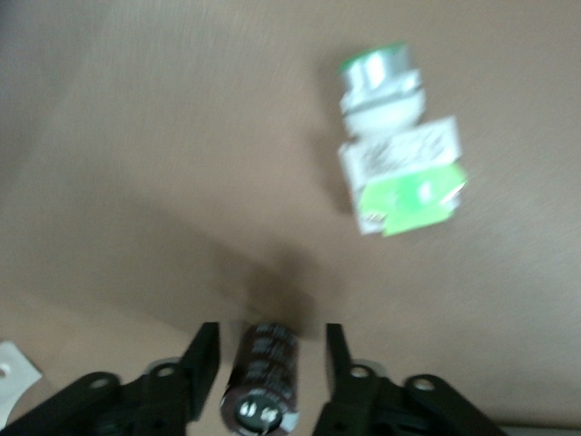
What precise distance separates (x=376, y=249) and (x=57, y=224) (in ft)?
0.480

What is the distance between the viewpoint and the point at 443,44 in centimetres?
13.8

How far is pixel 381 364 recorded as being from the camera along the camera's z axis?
0.174 m

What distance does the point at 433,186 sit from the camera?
4.69 inches

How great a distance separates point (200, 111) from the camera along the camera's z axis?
0.146 meters

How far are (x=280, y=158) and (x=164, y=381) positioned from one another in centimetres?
9.4

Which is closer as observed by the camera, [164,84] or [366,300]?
[164,84]

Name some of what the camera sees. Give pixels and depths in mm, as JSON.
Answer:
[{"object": "capacitor", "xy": [263, 381], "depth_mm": 133}]

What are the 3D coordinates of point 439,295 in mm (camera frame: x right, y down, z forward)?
(69, 35, 164)

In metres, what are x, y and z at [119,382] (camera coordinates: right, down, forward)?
(-0.055, 0.050, 0.109)

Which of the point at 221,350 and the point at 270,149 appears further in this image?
the point at 221,350

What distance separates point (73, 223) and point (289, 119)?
0.109m

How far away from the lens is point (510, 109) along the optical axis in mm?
143

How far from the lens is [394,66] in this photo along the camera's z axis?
113 millimetres

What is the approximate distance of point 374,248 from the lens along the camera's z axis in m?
0.159

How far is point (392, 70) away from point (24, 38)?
0.478 ft

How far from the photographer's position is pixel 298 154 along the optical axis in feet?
0.492

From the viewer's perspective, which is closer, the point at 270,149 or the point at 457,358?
the point at 270,149
